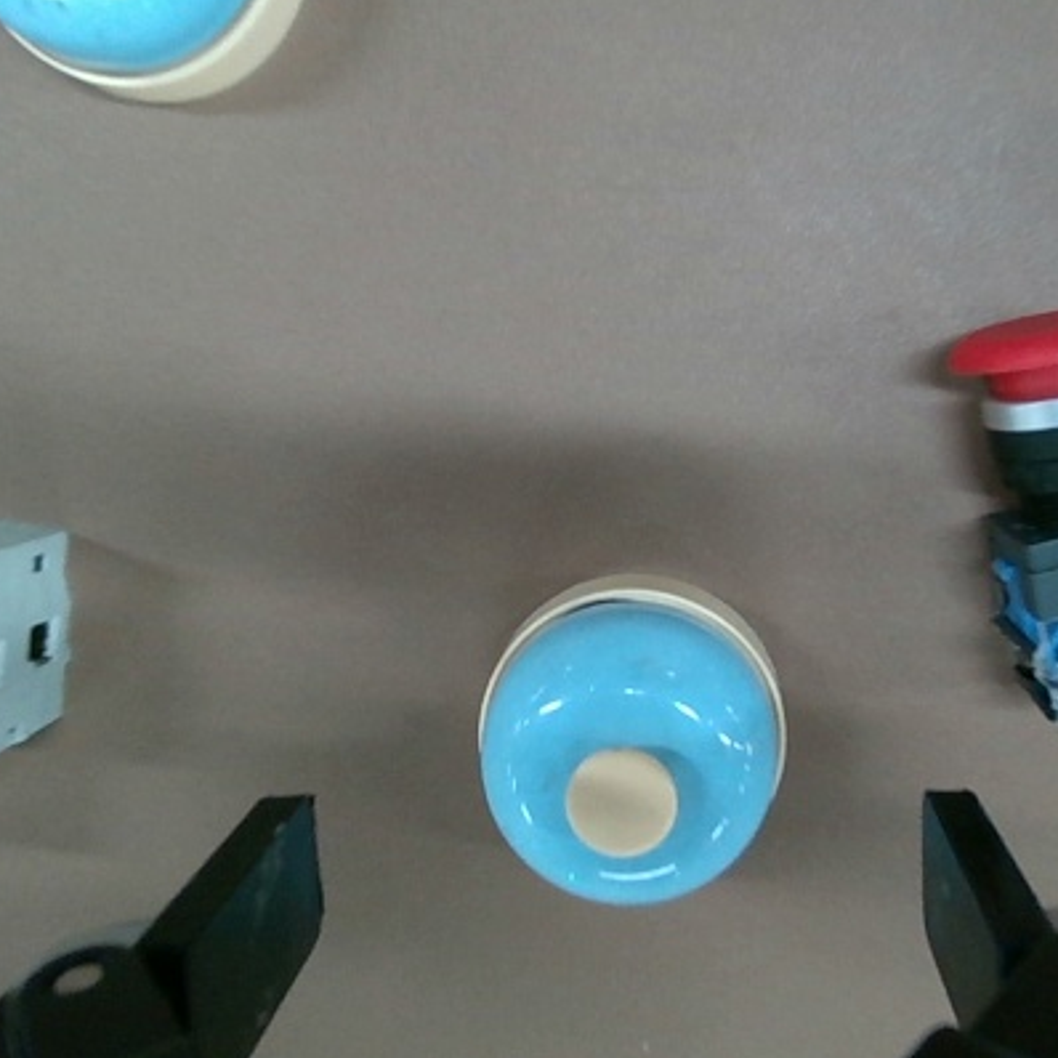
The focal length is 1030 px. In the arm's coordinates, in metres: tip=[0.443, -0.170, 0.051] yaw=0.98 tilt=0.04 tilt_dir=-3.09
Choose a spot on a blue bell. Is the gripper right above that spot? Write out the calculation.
Blue bell: at (634, 748)
Spot straight below the gripper: (626, 764)
Gap right in the picture: about 0.001 m
Gap up in the picture: about 0.002 m
Picture right, in the arm's axes = (cos(yaw), sin(yaw)) = (cos(0.98), sin(0.98)) = (0.557, 0.830)
Picture up, in the arm's axes = (-sin(yaw), cos(yaw)) = (-0.830, 0.557)
Move = gap right * picture right + gap up * picture up = 0.001 * (0.557, 0.830) + 0.002 * (-0.830, 0.557) = (-0.001, 0.002) m
Goal = tip + move = (0.443, -0.170) + (-0.001, 0.002) = (0.442, -0.168) m
Distance to move = sqrt((-0.001)^2 + 0.002^2) = 0.002 m
Lined up (within 0.02 m)? 0.002 < 0.02, so yes
